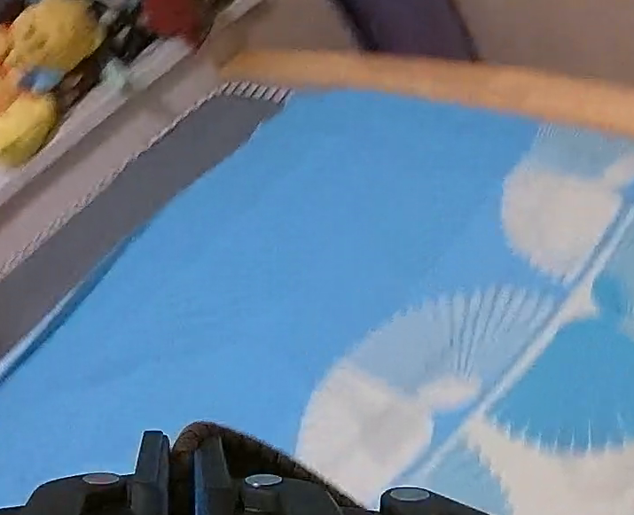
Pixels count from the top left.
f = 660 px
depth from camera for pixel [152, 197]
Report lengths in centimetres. 112 cm
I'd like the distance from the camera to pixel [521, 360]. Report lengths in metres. 0.55 m
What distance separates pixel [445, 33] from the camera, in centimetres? 121 cm
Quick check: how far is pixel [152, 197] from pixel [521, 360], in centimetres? 76 cm
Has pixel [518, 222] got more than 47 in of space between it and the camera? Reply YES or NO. NO
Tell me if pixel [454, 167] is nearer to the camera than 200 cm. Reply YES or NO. YES
